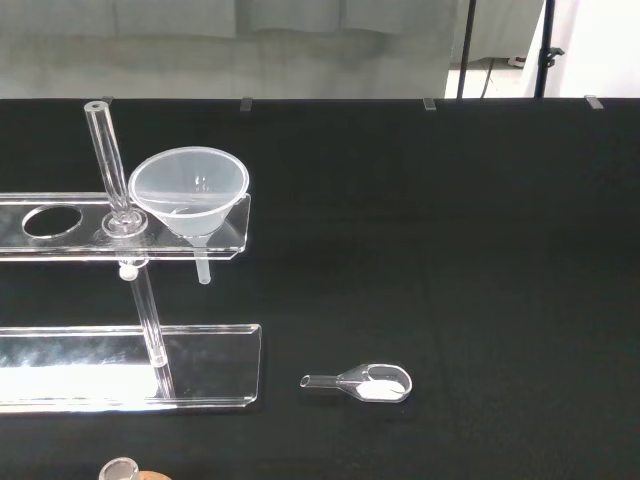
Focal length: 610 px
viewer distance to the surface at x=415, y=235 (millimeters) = 778
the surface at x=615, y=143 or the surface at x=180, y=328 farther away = surface at x=615, y=143
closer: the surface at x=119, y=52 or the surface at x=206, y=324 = surface at x=206, y=324
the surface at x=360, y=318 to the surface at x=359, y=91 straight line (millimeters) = 869
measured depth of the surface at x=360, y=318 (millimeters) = 667
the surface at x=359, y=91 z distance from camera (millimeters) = 1420
